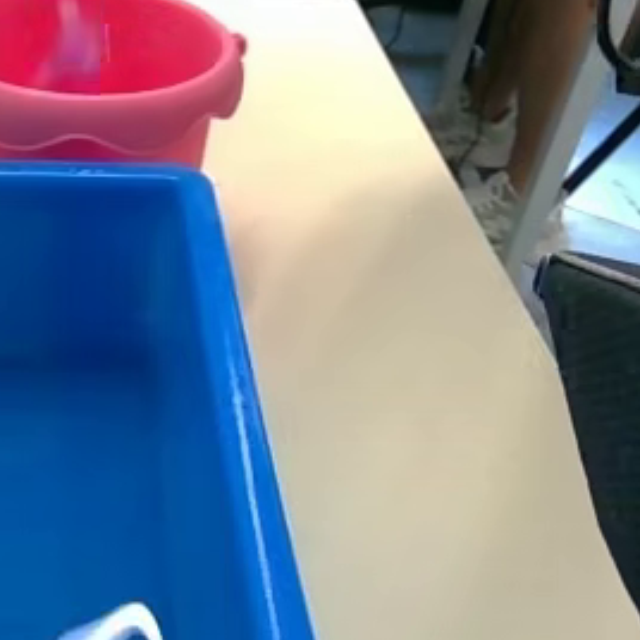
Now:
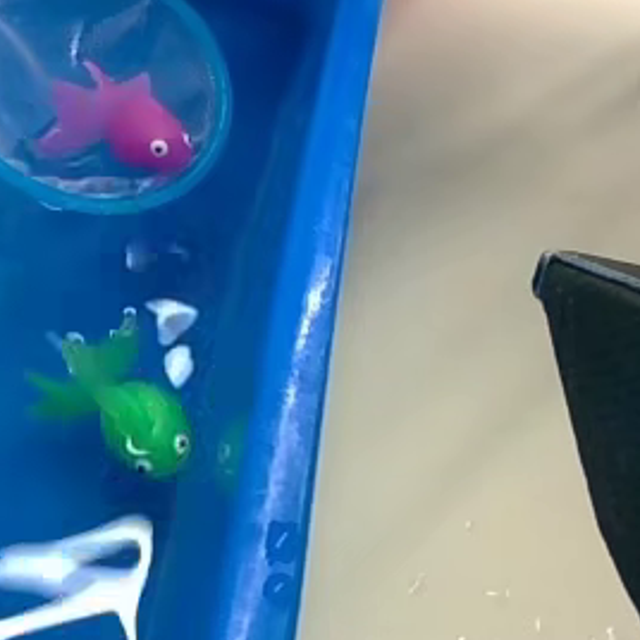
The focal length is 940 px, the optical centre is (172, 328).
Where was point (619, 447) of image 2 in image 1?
on the gripper
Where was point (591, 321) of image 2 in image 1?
on the gripper
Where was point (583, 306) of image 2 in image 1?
on the gripper
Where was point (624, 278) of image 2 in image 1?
on the gripper
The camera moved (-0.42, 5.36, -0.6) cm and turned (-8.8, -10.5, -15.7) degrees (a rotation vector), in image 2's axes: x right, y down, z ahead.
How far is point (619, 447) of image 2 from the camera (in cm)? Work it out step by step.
Match in image 1: it moves with the camera, so can't triangulate
Depth by eye ≈ 8.4 cm
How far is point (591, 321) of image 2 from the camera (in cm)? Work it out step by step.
Match in image 1: it moves with the camera, so can't triangulate
Depth by eye ≈ 9.0 cm
